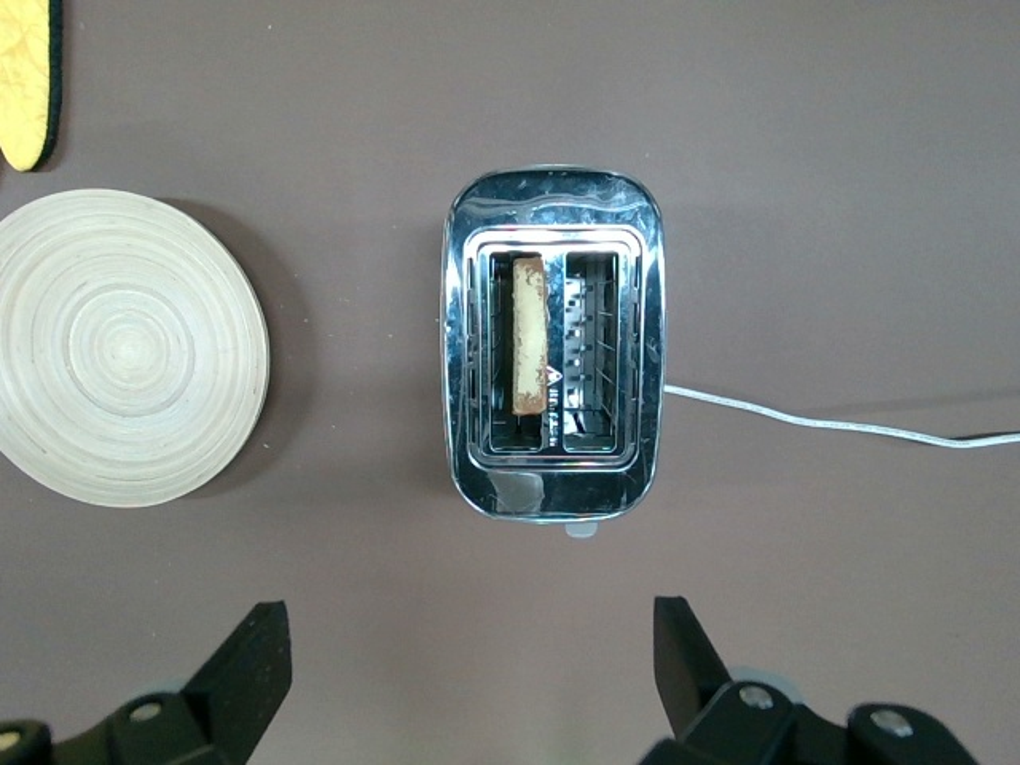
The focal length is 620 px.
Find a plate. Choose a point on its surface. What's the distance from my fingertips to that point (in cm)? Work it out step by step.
Where the fingertips would meet: pixel (473, 609), depth: about 16.4 cm
Plate: pixel (136, 338), depth: about 60.3 cm
Forward = object depth - fingertip depth = 60.3 - 16.4 = 43.9 cm
Right of the fingertips: about -36.1 cm
Down from the fingertips: about -10.6 cm
Straight-line distance = sqrt(forward^2 + right^2 + down^2) = sqrt(43.9^2 + (-36.1)^2 + (-10.6)^2) = 57.8 cm
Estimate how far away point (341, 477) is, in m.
0.631
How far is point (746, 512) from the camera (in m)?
0.624
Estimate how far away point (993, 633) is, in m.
0.636
